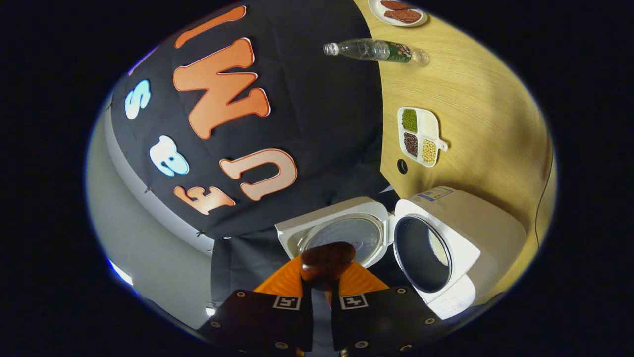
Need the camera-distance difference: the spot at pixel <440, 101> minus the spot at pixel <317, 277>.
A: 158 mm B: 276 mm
A
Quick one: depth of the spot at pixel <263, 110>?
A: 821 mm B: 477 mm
B
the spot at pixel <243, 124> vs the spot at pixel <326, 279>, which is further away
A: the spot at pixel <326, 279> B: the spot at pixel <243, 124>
B
